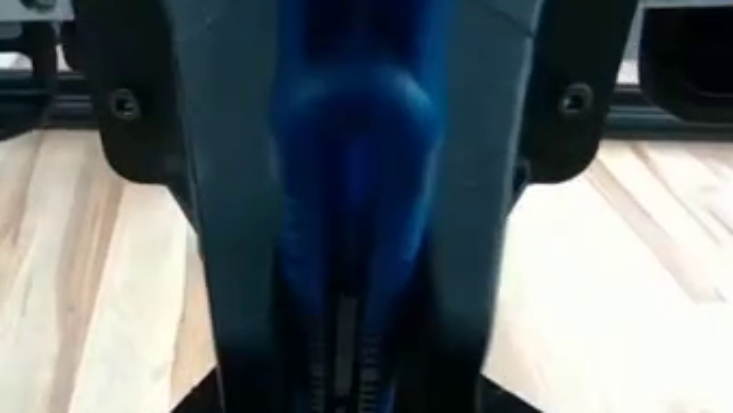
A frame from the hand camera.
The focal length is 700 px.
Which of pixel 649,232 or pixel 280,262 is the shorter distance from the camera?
Pixel 280,262

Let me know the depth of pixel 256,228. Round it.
About 6 cm

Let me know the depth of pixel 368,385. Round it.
About 7 cm

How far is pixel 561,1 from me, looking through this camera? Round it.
About 10 cm

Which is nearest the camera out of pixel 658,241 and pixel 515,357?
Pixel 515,357

